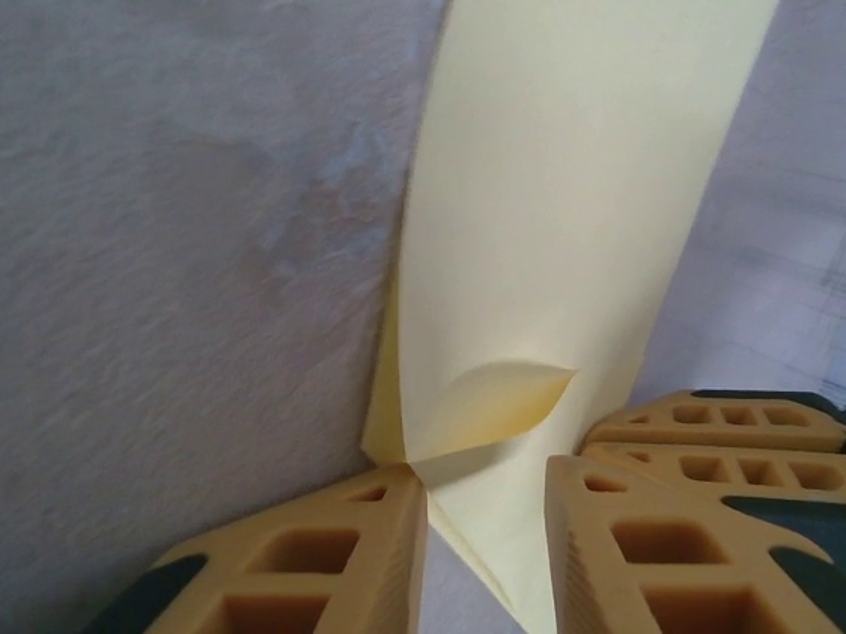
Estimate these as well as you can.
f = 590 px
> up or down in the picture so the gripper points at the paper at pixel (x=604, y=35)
up
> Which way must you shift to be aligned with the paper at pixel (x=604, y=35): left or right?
right
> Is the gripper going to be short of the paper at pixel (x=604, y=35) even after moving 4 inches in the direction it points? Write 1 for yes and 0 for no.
0
